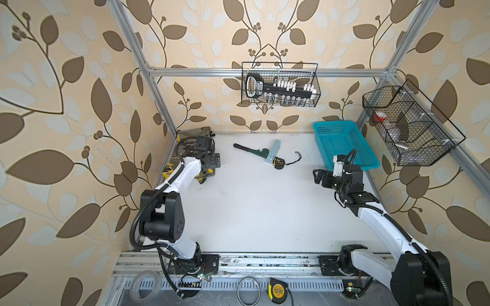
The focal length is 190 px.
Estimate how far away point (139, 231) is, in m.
0.467
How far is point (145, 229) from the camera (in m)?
0.464
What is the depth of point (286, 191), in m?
0.939
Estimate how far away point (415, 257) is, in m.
0.408
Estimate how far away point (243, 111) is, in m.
1.143
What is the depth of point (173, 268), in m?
0.739
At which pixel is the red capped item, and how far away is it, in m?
(380, 116), 0.821 m
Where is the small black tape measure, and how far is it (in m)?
(278, 163), 1.039 m
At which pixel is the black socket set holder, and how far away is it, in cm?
(255, 87), 86.6 cm
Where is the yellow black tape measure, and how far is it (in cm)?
(277, 290), 67.7 cm
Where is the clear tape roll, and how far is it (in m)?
(145, 286), 0.714 m
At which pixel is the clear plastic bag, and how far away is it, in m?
(394, 134), 0.815 m
